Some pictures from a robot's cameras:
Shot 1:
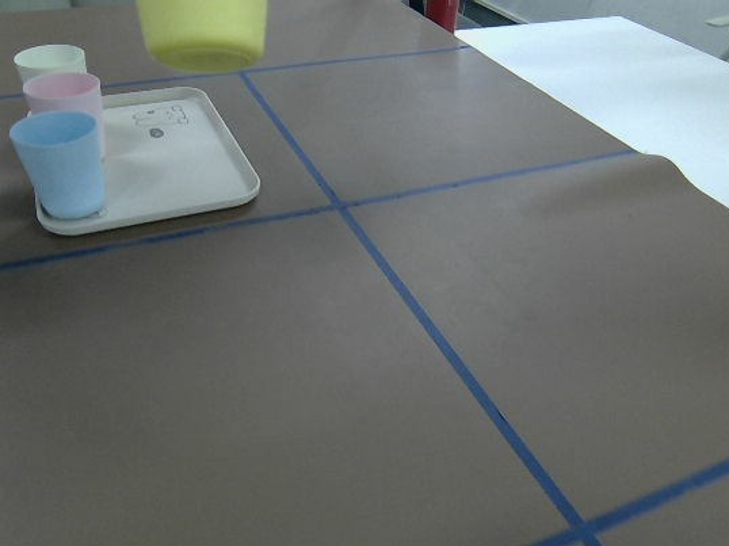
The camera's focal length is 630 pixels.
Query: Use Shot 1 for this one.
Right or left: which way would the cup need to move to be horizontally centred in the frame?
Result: right
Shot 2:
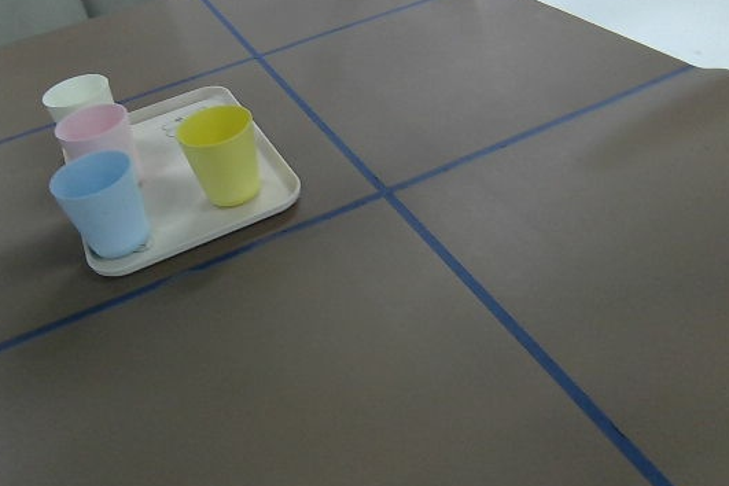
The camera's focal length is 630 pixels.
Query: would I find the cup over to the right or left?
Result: left
